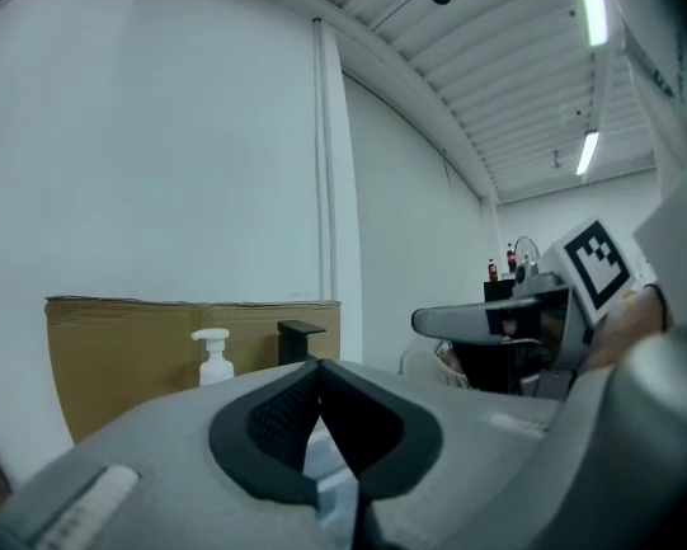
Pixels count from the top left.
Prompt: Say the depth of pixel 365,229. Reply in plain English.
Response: The range from the camera to pixel 365,229 is 917 millimetres.

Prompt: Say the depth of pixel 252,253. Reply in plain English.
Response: The range from the camera to pixel 252,253 is 377 millimetres.

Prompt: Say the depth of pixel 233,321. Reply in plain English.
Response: The range from the camera to pixel 233,321 is 307 millimetres.

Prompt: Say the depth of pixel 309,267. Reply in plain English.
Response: The range from the camera to pixel 309,267 is 466 millimetres.

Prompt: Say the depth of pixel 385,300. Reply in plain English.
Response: The range from the camera to pixel 385,300 is 974 millimetres.

